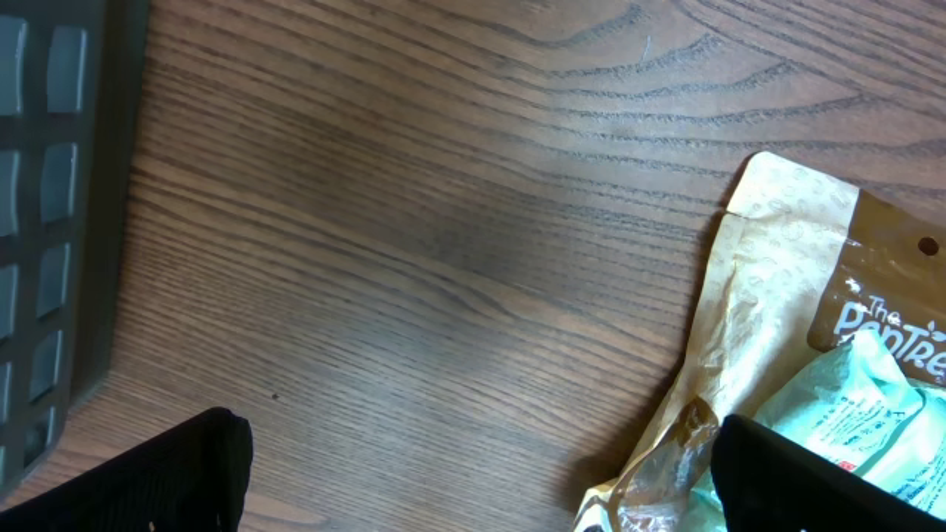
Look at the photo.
Counting only the direction the gripper points, the beige-and-brown snack bag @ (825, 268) is ahead of the jaw tips by 9.7 centimetres.
The green packet @ (862, 414) lies to the gripper's right.
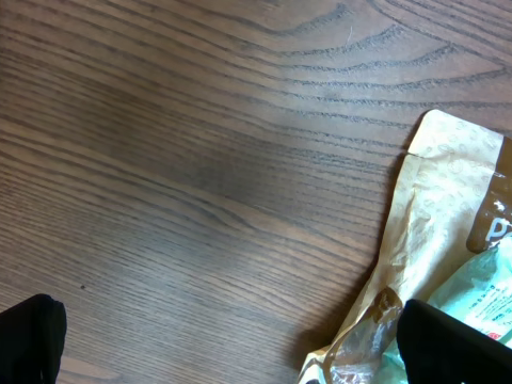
Counting only the direction the gripper points, the beige-and-brown snack bag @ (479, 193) is ahead of the jaw tips by 9.7 centimetres.
The beige-and-brown snack bag lies to the gripper's right.
